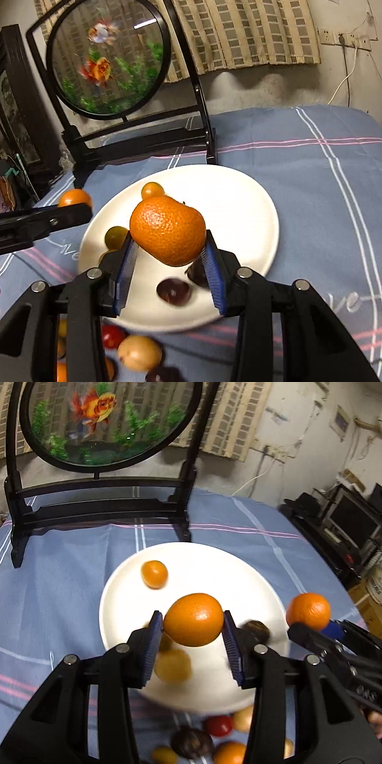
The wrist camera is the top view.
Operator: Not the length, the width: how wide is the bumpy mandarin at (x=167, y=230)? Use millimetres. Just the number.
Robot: 44
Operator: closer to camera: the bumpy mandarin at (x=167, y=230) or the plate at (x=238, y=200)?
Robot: bumpy mandarin
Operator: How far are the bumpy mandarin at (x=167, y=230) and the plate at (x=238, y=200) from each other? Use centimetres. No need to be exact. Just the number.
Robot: 18
